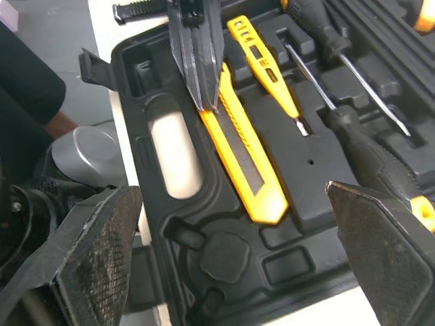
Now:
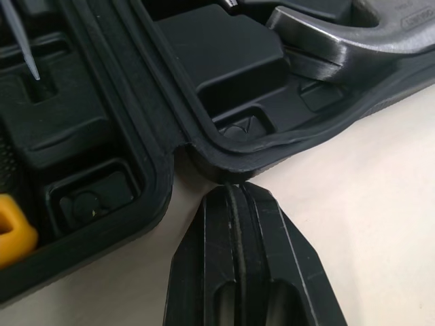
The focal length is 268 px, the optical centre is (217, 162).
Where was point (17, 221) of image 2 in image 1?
out of view
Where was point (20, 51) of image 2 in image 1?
[388, 116]
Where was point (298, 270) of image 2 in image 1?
on the gripper
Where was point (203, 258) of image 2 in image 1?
on the gripper
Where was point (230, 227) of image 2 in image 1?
on the gripper
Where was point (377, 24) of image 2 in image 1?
out of view
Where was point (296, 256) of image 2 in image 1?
on the gripper
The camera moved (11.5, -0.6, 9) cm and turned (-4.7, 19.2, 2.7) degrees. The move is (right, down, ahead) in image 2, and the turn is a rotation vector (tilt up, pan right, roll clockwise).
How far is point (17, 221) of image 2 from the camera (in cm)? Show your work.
In image 1: out of view, so can't triangulate
Depth by eye ≈ 6.9 cm
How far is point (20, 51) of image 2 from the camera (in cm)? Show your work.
In image 1: (388, 116)
Lens distortion: small
With the camera's turn undone = (388, 116) rotated by (4.7, -19.2, -2.7) degrees = (280, 95)
Parallax in x = 280 - 20 = 260 px
Pixels from centre = 280 - 217 = 63 px
Depth = (focal length × move right - pixels from centre × move ahead) / parallax = (268 × 11.5 - 63 × 9) / 260 = (3082 - 567) / 260 = 2515 / 260 = 9.7 cm
